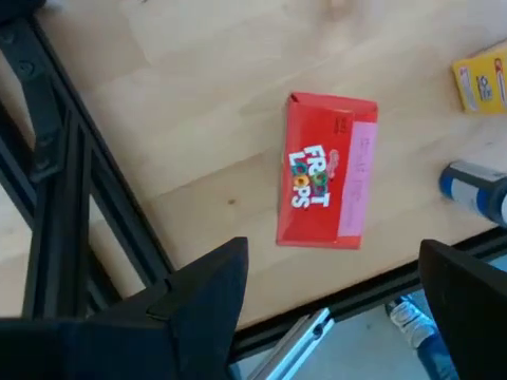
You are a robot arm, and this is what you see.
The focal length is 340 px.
After a top-bottom mirror of this image, would the red carton located at [332, 130] sit in the left or right half?
=> right
If a vertical line through the gripper splits the frame and I delete the piece lacking the blue-capped bottle located at [501, 195], is it the right or left piece that gets deleted?
=> left
